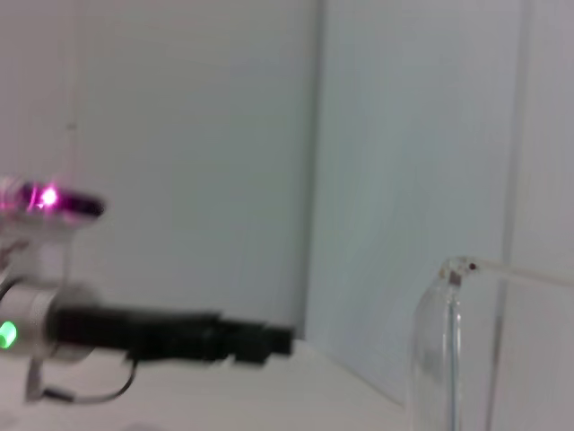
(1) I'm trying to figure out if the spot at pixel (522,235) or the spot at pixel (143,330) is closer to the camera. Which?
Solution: spot at pixel (143,330)
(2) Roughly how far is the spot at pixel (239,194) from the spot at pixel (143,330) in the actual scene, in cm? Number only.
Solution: 49.1
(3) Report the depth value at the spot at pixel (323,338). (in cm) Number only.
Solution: 88.5
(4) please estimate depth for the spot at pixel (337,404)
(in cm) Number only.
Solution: 69.2
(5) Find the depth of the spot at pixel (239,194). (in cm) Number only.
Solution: 84.4
